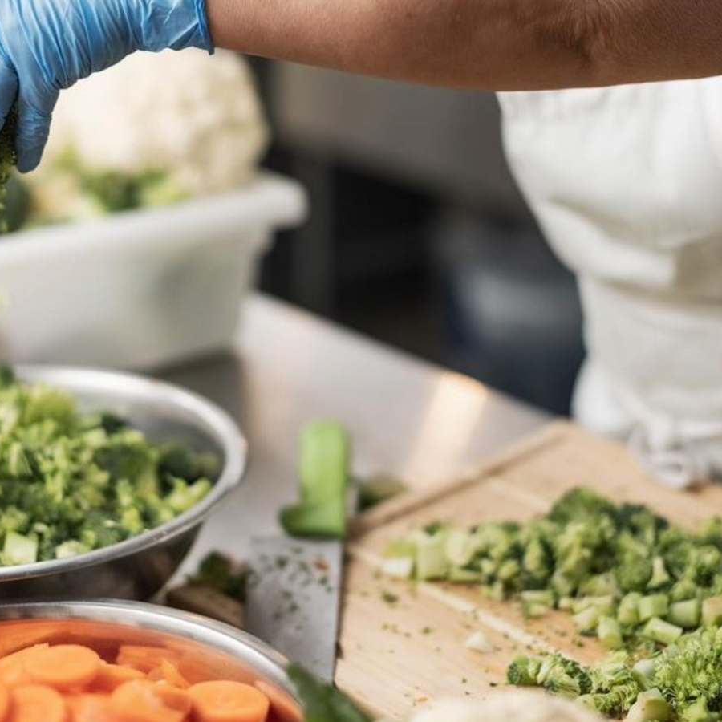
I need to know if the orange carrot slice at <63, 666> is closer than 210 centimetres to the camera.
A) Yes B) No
A) Yes
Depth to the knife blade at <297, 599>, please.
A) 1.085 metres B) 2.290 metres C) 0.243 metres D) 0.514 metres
A) 1.085 metres
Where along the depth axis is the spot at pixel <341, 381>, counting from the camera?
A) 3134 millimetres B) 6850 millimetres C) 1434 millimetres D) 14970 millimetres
C) 1434 millimetres
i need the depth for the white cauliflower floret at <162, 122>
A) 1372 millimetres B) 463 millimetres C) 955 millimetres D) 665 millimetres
A) 1372 millimetres
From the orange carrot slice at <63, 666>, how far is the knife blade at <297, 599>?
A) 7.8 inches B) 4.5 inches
A) 7.8 inches
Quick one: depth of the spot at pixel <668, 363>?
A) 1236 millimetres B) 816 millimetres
A) 1236 millimetres
